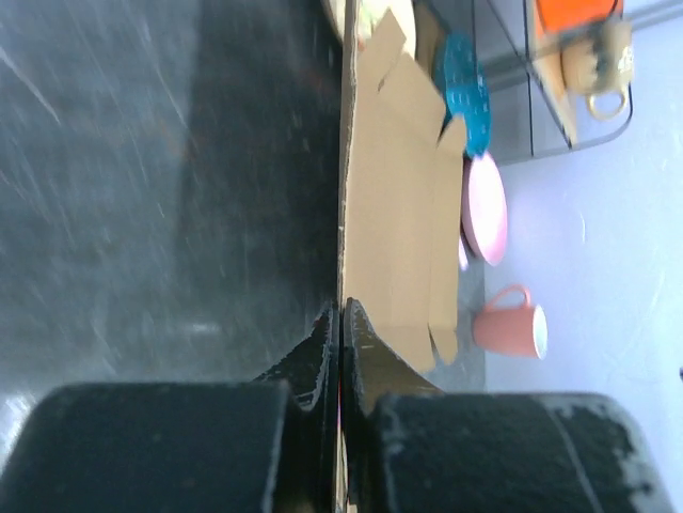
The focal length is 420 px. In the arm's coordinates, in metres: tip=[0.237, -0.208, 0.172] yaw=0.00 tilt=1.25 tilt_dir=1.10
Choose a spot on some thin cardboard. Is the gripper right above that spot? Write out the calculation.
Thin cardboard: pixel (401, 173)
Going straight down, the gripper lands at: (115, 311)
Error right in the image ≈ 0.293 m
Error up in the image ≈ 0.156 m
Image right, in the arm's axes = (cos(yaw), sin(yaw)) = (cos(0.00), sin(0.00)) = (1.000, 0.000)
Image up, in the arm's axes = (-sin(yaw), cos(yaw)) = (0.000, 1.000)
Move = error right × image right + error up × image up = 0.293 × (1.000, 0.000) + 0.156 × (0.000, 1.000) = (0.293, 0.156) m
New position = tip + move = (0.237, -0.208) + (0.293, 0.156) = (0.530, -0.052) m
Distance to move = √(0.293² + 0.156²) = 0.332 m
Lined up (within 0.02 m)? 0.332 ≥ 0.02, so no
